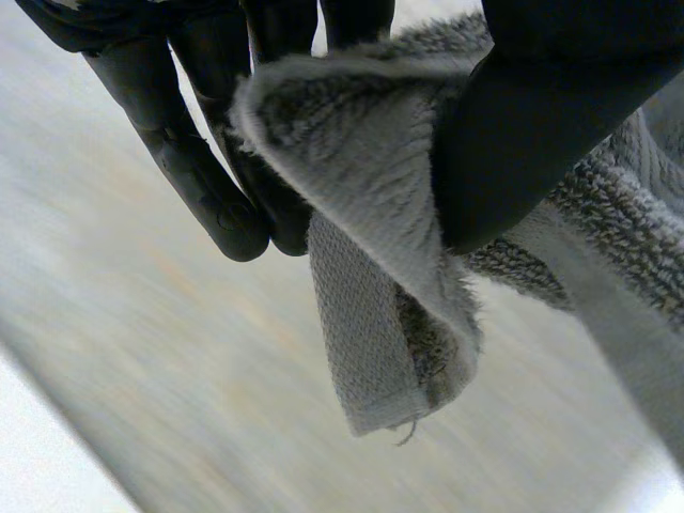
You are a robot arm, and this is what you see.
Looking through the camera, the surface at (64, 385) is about 523 millimetres away.
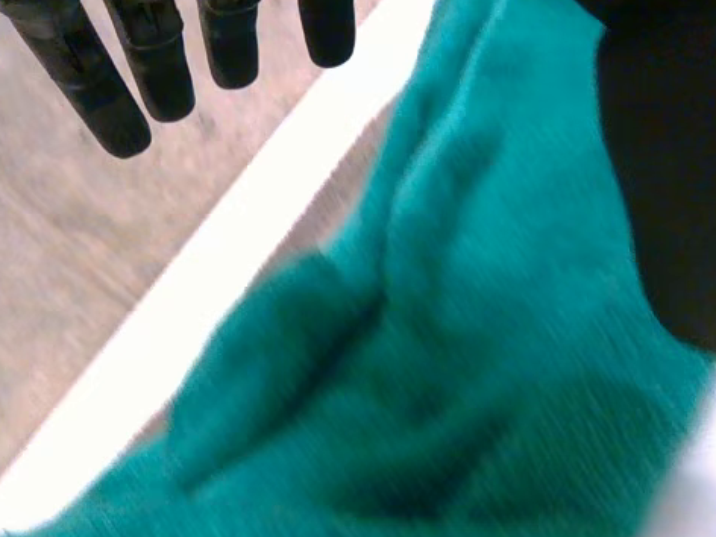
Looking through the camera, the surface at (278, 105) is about 758 millimetres away.
